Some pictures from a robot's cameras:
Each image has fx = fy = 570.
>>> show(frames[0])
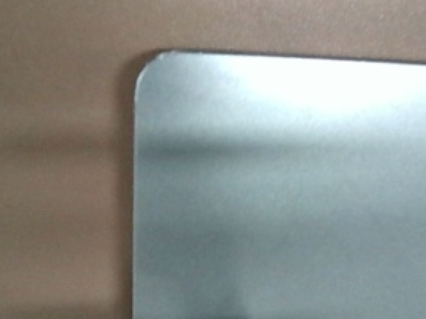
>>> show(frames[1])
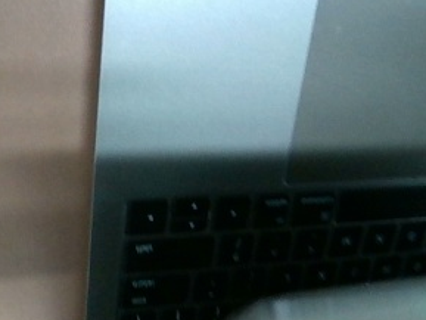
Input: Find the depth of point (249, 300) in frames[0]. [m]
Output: ~0.158 m.
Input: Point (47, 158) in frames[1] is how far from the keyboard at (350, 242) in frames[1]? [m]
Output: ~0.149 m.
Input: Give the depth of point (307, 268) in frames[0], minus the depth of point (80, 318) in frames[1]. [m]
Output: -0.089 m.
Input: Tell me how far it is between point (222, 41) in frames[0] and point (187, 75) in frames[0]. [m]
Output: ~0.013 m.
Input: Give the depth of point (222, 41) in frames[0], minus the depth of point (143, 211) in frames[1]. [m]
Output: -0.092 m.
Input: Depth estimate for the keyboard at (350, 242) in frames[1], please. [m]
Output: ~0.281 m.
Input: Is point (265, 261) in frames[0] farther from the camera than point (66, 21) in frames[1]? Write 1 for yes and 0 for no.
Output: 0
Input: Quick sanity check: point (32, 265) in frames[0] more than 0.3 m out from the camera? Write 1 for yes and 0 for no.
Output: 0
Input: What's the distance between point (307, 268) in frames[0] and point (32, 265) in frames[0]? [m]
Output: ~0.073 m.
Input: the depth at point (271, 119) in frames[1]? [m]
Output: ~0.238 m.
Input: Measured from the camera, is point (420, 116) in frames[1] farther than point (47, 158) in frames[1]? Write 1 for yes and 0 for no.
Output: 1
